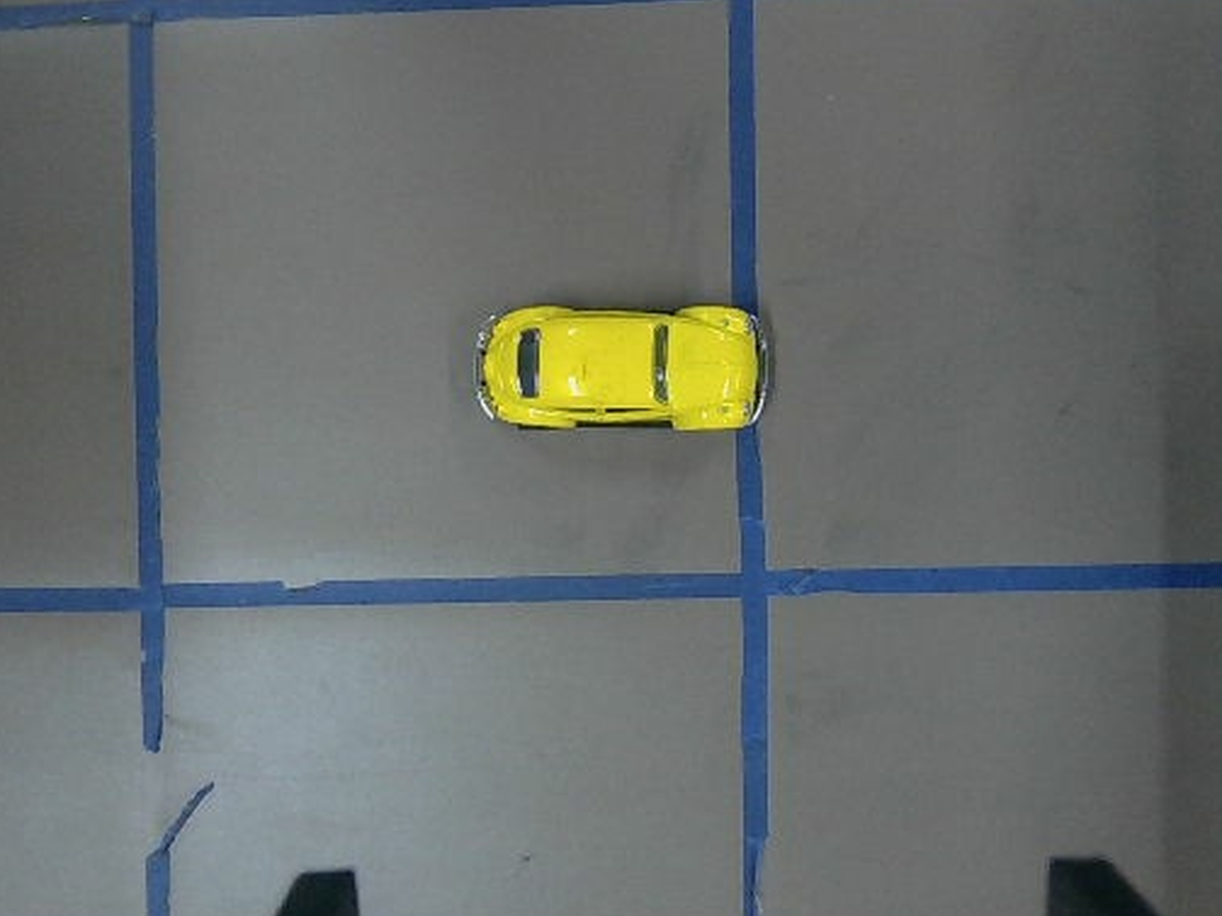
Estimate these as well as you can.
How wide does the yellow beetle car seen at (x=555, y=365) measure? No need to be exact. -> About 4 cm.
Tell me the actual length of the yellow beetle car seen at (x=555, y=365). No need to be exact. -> About 11 cm.
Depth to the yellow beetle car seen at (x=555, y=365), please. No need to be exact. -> The yellow beetle car seen at (x=555, y=365) sits about 42 cm away.
